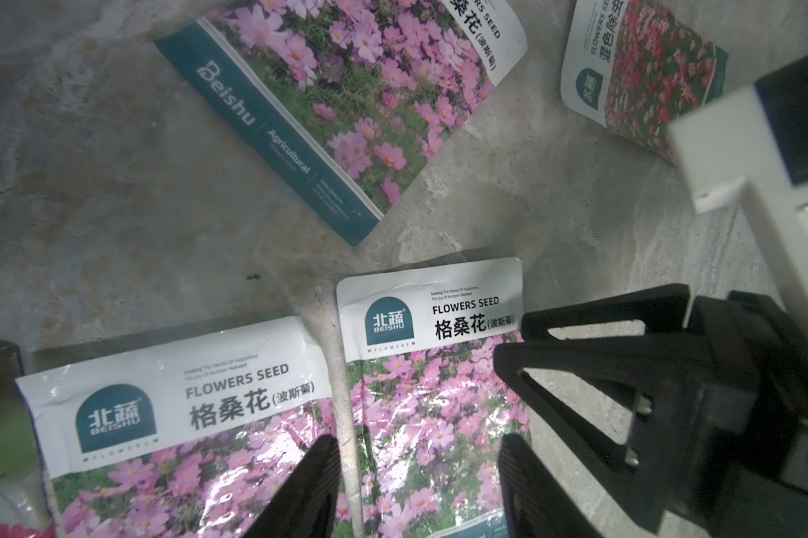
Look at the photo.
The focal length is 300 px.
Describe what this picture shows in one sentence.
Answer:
Several flower seed packets with photos of pink and red flowers lie on a grey surface, with black gripper fingers reaching in from the right and bottom edges.
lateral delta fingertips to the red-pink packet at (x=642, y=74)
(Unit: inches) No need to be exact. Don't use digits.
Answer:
seven inches to the right
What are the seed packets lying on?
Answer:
They are lying on a grey, stained surface that looks like a bare floor.
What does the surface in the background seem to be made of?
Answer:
Concrete or cement
